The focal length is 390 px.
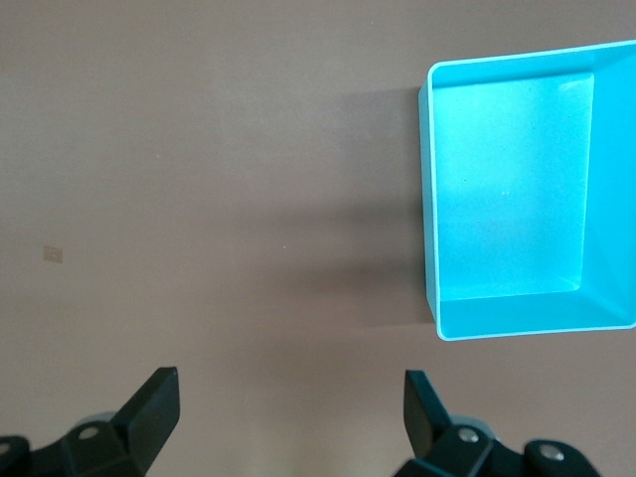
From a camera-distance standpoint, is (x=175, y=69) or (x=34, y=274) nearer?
(x=175, y=69)

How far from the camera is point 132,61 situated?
19.80 inches

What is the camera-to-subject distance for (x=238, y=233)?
54.5 cm

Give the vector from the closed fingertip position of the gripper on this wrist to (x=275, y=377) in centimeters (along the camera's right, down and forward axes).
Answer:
(-5.8, 15.0, 42.4)

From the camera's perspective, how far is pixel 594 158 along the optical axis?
1.666ft

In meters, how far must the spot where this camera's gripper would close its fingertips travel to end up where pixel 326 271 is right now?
0.390

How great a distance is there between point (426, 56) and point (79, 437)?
1.721 ft

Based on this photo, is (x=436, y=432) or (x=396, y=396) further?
(x=396, y=396)

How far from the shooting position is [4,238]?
558mm

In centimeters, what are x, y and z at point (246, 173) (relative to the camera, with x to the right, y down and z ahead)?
(-10.1, -9.2, 52.8)

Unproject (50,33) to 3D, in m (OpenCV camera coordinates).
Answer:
(-0.354, -0.271, 0.500)

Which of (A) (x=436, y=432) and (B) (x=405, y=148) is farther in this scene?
(B) (x=405, y=148)

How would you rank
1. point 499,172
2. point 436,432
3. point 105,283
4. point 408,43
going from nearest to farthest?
point 436,432 → point 408,43 → point 499,172 → point 105,283

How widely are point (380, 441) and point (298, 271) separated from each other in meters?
0.305

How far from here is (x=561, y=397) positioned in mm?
579

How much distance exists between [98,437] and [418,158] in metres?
0.486

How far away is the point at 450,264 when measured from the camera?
55.2 centimetres

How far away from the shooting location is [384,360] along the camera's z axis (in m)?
0.577

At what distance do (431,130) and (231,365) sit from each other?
43.7 centimetres

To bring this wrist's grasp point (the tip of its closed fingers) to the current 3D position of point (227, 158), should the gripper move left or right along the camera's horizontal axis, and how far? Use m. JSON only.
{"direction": "left", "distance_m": 0.117}

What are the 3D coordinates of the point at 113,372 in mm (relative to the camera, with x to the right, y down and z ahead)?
(-323, 206, 595)

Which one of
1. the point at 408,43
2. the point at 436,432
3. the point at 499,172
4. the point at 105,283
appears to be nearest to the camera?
the point at 436,432

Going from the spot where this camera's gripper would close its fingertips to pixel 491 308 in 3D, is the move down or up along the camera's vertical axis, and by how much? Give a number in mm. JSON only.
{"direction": "down", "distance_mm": 36}

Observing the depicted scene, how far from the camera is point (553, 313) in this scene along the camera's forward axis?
0.507 m

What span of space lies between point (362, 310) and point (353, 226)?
12.6 centimetres

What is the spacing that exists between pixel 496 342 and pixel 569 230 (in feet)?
0.627

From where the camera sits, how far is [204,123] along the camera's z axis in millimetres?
516
